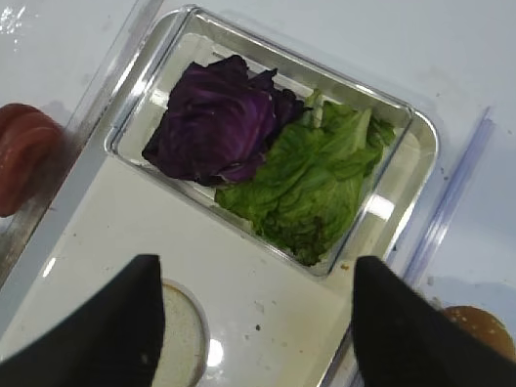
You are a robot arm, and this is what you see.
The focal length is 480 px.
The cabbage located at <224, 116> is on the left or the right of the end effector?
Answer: left
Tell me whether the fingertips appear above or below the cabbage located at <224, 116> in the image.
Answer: below
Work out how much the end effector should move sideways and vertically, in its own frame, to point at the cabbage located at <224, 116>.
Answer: 25 mm to the left, 28 mm down
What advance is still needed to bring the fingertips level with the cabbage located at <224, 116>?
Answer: 250 mm
